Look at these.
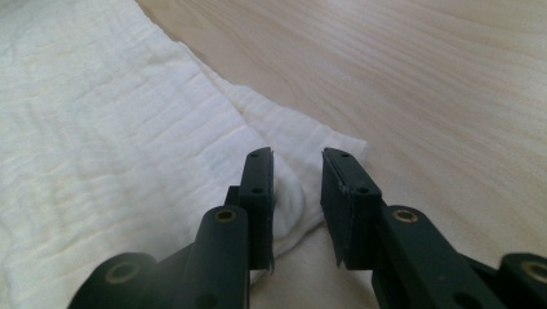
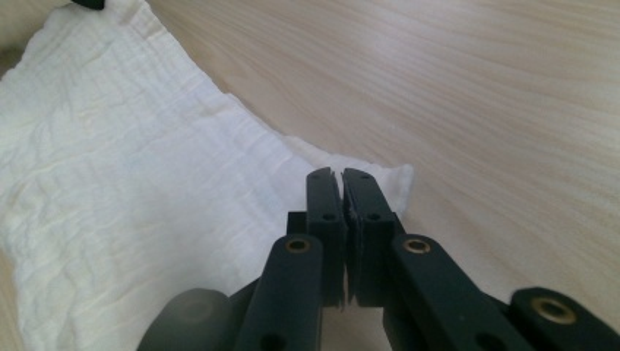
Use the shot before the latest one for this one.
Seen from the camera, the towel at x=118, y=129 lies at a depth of 141 millimetres.
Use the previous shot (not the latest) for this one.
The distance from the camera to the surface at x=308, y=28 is 169 millimetres.
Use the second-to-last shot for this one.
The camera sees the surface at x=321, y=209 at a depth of 95 millimetres.
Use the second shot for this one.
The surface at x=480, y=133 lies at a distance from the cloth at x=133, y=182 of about 180 millimetres.
